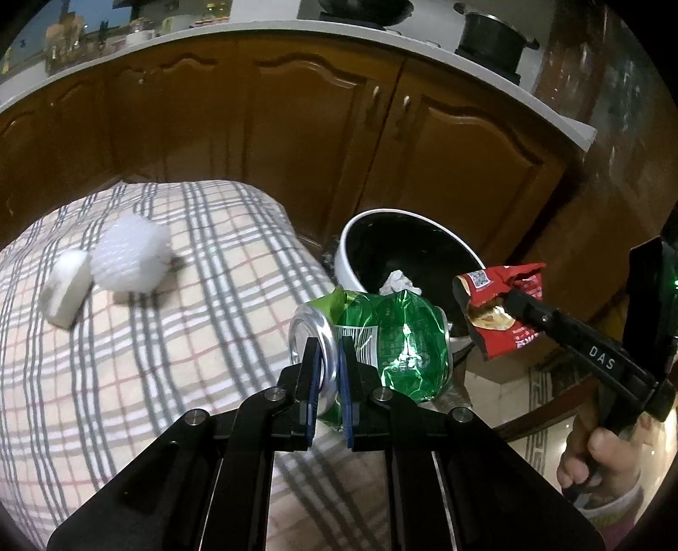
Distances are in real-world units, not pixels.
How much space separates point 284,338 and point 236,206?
0.628 ft

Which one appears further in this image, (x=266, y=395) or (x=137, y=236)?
(x=137, y=236)

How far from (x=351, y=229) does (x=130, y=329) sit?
25.3 centimetres

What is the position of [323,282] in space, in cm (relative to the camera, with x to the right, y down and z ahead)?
(-0.3, 0.4, 25.4)

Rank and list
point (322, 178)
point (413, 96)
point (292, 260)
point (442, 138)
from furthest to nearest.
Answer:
point (322, 178), point (442, 138), point (413, 96), point (292, 260)

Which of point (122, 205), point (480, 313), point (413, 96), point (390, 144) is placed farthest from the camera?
point (390, 144)

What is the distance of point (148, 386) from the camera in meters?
0.158

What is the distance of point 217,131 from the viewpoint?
0.697 meters

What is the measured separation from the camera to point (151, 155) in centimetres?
87.1

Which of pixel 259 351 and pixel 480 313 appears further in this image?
pixel 259 351

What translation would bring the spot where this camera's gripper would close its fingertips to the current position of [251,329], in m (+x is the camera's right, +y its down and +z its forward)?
(-0.064, 0.008, 0.083)

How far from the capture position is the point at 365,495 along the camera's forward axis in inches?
5.38

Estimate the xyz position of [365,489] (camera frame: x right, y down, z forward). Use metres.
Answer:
(0.027, 0.150, 0.139)

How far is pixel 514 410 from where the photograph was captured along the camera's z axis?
0.693 m

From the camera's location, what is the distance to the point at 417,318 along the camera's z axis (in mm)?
126

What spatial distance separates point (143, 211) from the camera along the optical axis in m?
0.279

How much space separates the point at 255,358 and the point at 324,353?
4.33 inches

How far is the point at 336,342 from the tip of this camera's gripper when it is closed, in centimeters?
2.1

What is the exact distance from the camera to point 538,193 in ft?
1.501

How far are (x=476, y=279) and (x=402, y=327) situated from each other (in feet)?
0.306

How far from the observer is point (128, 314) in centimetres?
18.9

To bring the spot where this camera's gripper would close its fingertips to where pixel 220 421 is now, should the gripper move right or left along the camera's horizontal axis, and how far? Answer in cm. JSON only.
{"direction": "left", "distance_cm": 3.3}

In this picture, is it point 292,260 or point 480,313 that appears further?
point 292,260

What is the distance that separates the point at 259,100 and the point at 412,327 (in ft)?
2.384

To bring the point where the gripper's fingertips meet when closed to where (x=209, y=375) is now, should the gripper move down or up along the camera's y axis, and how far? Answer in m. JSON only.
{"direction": "down", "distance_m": 0.039}

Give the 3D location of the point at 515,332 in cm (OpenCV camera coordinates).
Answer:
(13.5, 3.9, 14.9)

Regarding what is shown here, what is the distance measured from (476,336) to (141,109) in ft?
4.206
